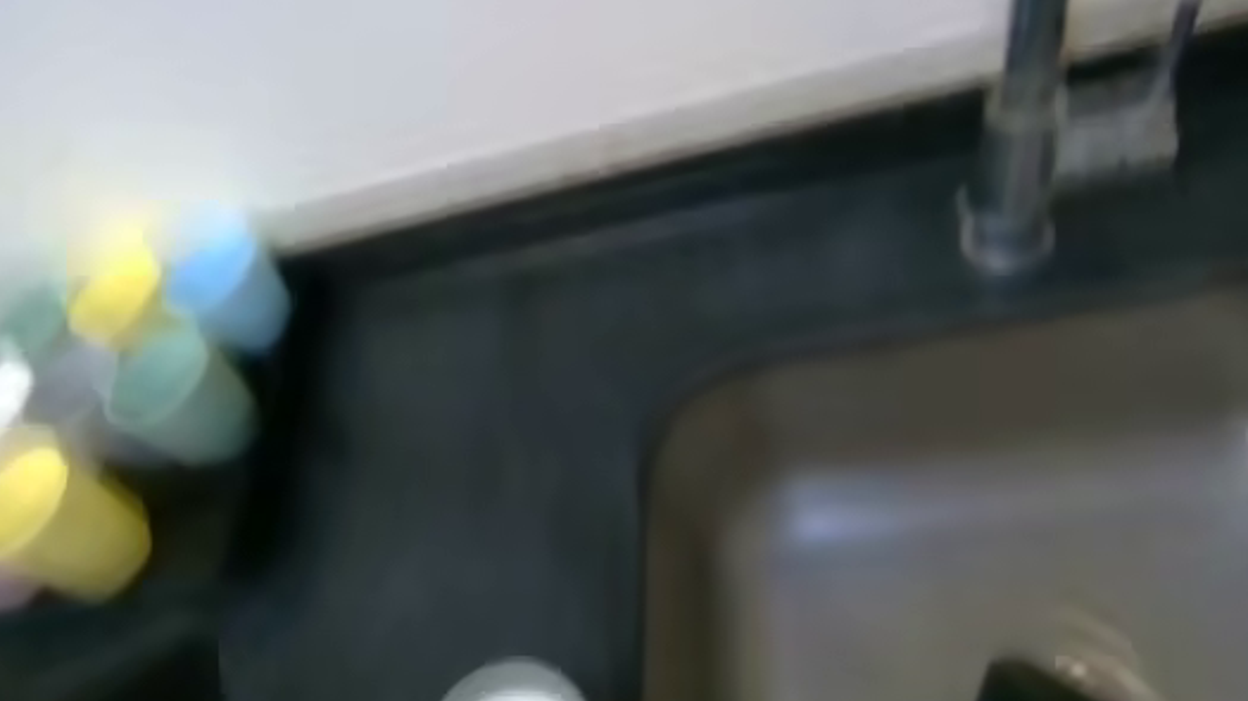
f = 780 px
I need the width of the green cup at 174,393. Looks like 96 mm.
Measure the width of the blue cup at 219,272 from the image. Roughly 67 mm.
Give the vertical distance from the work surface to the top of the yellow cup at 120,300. It reaches 85 mm.
